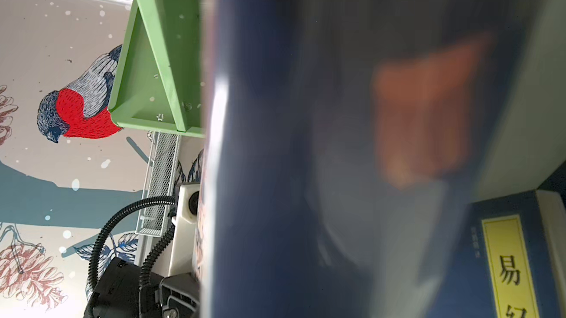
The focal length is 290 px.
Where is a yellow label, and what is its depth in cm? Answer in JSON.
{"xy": [515, 298], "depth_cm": 18.3}
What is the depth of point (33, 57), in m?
0.713
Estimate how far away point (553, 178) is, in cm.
18.6
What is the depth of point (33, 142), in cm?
67.9
